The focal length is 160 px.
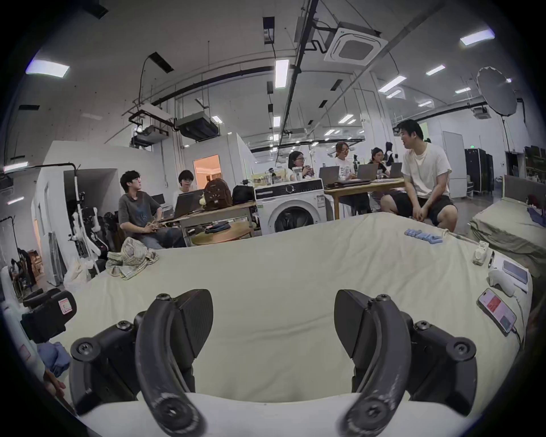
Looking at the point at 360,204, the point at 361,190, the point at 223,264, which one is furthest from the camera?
the point at 360,204

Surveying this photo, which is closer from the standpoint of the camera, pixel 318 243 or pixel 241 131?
pixel 318 243

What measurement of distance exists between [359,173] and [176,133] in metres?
6.389

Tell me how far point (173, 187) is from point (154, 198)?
994mm

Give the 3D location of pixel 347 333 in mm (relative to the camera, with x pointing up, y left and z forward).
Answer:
(-61, -39, 65)

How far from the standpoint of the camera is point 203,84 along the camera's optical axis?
2.727 m

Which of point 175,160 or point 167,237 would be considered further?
point 175,160

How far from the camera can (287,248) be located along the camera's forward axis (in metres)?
0.709

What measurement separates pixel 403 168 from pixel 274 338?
1.630 meters

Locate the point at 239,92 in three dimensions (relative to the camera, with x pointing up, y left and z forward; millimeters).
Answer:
(5103, 1341, 5140)

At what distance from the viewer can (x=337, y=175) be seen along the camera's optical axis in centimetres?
168.8

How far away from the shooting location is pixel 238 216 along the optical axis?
148.2cm

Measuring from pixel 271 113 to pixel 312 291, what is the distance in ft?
25.397

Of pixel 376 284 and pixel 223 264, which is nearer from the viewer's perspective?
pixel 376 284

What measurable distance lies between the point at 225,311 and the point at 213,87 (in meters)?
6.795

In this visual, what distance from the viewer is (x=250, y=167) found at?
712.1 centimetres

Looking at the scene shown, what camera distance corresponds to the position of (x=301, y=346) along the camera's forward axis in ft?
0.782

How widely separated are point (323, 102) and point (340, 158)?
6647 mm

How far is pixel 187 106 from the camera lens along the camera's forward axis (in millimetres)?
4779

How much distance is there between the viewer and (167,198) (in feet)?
16.524

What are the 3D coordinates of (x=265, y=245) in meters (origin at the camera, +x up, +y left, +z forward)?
(-0.133, 0.036, 0.783)

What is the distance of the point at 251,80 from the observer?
458.7cm

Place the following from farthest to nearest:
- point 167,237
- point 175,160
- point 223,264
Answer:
point 175,160
point 167,237
point 223,264
